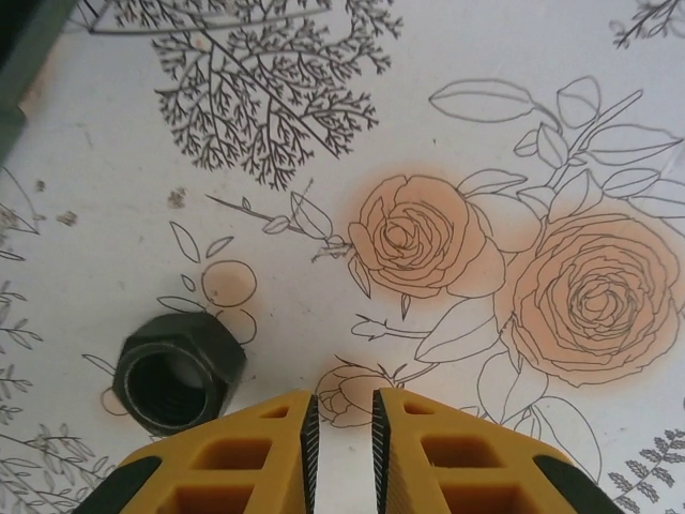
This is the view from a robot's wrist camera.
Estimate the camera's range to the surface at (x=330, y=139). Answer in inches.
Around 3.5 inches
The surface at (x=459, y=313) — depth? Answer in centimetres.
Around 9.3 centimetres
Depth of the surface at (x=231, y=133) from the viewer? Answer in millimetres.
Around 89 millimetres
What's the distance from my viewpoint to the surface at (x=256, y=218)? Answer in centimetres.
Around 9.2 centimetres
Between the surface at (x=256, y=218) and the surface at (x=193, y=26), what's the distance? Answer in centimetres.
Around 4.1 centimetres
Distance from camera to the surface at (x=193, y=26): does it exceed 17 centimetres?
No
